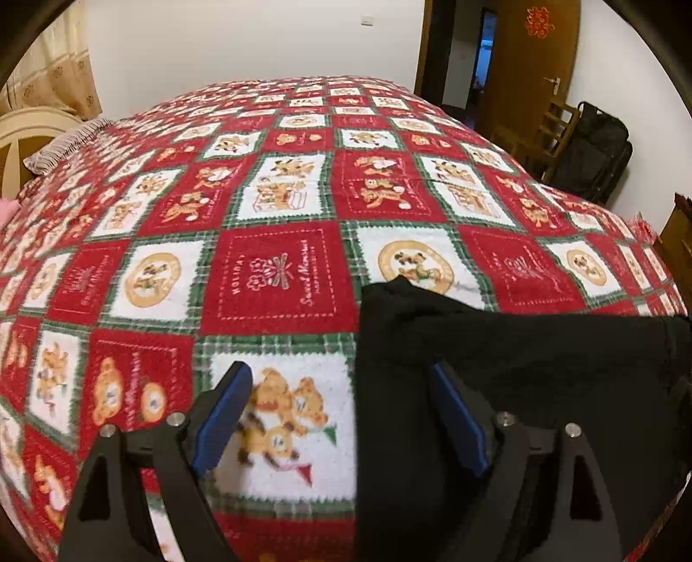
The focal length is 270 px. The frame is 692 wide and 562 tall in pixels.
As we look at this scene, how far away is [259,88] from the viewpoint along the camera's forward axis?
70.5 cm

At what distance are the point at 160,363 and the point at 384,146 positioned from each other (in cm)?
34.1

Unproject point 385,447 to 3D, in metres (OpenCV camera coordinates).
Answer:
(0.019, 0.063, 0.096)

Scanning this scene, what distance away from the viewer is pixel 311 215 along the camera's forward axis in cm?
21.2

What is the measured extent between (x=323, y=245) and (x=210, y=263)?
0.277 ft

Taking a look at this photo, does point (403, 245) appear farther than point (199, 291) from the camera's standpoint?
Yes

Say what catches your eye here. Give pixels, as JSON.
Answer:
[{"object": "striped pillow", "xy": [65, 143]}, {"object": "wooden chair", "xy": [549, 130]}]

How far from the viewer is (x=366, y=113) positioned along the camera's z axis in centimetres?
42.3

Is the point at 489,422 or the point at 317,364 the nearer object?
the point at 489,422

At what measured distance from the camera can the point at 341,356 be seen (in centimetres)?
13.9

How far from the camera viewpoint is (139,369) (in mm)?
124

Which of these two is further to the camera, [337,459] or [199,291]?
[199,291]

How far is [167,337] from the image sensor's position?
13.9 centimetres

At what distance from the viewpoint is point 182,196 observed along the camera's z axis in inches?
9.33

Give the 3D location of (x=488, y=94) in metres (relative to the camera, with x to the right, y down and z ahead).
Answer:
(1.421, -1.896, 1.664)

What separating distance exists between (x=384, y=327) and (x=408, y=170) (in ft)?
0.701

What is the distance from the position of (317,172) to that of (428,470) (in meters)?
0.271

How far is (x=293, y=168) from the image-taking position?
26.6 cm
